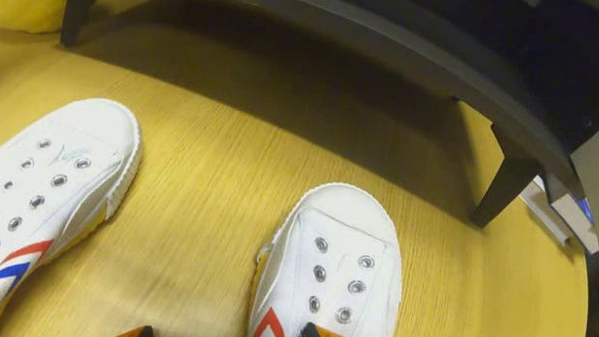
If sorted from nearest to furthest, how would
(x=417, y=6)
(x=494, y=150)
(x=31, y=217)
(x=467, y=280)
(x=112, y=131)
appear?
(x=31, y=217) < (x=112, y=131) < (x=467, y=280) < (x=417, y=6) < (x=494, y=150)

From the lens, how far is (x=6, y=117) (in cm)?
15.3

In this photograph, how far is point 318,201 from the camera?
16.7cm

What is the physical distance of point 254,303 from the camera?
0.13m

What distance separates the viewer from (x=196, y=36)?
29.8cm

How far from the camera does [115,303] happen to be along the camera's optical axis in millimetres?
117

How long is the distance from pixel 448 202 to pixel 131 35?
36.4 cm

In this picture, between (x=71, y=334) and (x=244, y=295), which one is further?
(x=244, y=295)

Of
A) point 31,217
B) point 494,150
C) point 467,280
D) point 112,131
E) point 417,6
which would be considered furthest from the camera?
point 494,150

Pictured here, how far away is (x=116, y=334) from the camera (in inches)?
4.21

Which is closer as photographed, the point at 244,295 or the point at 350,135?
the point at 244,295

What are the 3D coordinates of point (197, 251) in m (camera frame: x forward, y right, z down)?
(0.153, -0.053, 0.050)

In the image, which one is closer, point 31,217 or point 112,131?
point 31,217

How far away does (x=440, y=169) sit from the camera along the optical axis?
0.30 metres

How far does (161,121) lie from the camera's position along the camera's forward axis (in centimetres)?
20.2

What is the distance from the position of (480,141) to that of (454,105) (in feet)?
0.26

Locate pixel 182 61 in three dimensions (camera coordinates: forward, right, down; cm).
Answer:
(25.8, -10.1, -11.5)

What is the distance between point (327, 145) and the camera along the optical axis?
0.25 m

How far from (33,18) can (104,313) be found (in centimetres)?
33.5

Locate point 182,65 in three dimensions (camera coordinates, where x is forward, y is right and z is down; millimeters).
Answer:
(254, -99, -108)

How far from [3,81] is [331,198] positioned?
0.968ft

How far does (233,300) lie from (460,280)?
185mm

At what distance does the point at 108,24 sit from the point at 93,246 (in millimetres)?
294
